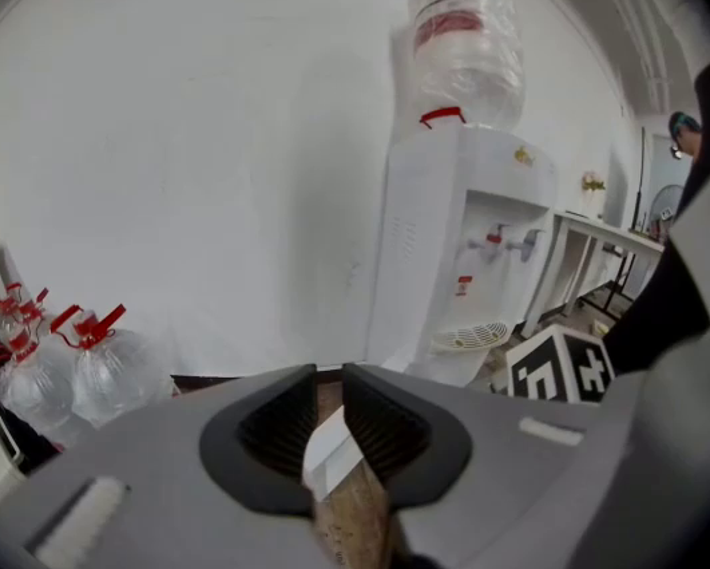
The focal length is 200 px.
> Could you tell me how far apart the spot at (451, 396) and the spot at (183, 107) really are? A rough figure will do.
26 inches
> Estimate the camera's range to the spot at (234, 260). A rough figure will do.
19 inches
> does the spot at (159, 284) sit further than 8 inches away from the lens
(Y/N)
Y
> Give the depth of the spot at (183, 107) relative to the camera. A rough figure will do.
11 inches
